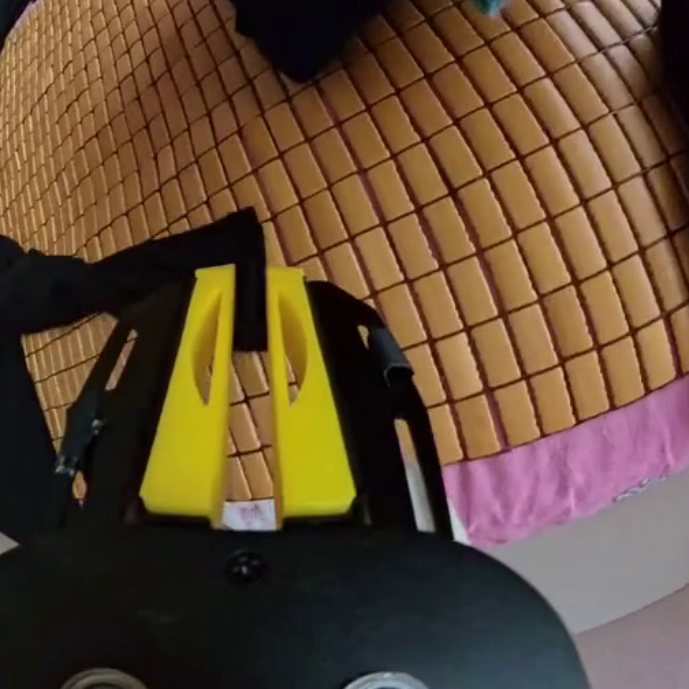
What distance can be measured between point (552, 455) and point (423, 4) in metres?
0.323

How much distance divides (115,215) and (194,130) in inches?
4.94

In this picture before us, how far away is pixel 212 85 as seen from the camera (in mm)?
269

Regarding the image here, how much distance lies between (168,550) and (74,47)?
0.595m

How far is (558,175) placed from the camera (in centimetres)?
21.0

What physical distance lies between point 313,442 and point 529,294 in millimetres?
202

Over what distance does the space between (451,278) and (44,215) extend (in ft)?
1.571

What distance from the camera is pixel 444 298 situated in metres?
0.244

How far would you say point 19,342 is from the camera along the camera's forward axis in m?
0.408

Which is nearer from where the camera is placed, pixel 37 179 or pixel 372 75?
pixel 372 75

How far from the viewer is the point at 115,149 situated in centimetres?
31.2

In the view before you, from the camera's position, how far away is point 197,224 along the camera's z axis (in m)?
0.289

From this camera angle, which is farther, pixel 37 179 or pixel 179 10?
pixel 37 179

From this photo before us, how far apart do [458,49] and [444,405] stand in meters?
0.238

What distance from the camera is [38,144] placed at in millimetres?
355

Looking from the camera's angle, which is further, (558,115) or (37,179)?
(37,179)

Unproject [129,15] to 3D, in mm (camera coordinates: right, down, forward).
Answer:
(-234, -381, 283)

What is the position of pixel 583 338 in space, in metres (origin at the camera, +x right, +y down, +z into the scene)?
(0.149, 0.002, 0.222)

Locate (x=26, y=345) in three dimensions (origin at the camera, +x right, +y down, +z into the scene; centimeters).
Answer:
(-43.2, 2.1, 40.8)

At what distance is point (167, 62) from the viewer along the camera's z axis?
279 millimetres

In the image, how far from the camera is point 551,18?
186 mm
